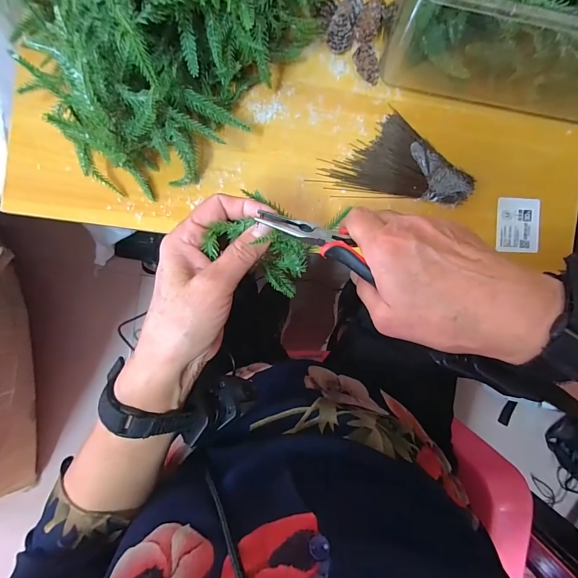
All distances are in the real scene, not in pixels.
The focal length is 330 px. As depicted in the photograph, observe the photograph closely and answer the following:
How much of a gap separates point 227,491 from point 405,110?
1.263 ft

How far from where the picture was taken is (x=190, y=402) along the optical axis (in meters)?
0.259

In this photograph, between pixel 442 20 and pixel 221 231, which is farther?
pixel 442 20

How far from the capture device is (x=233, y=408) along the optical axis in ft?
0.824

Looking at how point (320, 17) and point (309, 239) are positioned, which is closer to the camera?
point (309, 239)

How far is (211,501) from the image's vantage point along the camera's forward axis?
237mm

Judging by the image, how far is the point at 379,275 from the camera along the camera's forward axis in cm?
20.0

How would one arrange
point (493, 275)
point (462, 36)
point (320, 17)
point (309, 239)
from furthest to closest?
point (320, 17) > point (462, 36) > point (309, 239) > point (493, 275)

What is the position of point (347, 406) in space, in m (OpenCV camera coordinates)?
(0.056, 0.110, 0.312)

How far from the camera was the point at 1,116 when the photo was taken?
0.340 meters

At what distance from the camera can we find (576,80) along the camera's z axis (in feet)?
0.899

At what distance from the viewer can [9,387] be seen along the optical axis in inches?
23.50

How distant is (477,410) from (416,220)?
0.906 metres

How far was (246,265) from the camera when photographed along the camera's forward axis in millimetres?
222

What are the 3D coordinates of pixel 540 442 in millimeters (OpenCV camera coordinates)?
(633, 385, 816)

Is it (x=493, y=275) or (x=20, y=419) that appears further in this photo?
(x=20, y=419)

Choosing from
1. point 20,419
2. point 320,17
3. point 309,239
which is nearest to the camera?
point 309,239

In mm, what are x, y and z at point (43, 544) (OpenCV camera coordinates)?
(-180, 188, 254)

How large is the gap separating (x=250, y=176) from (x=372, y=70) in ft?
0.531

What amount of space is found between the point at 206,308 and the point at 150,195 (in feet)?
0.629

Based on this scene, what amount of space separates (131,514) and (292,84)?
1.344 ft

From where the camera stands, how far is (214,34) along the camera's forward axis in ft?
0.875

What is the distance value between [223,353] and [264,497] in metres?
0.200
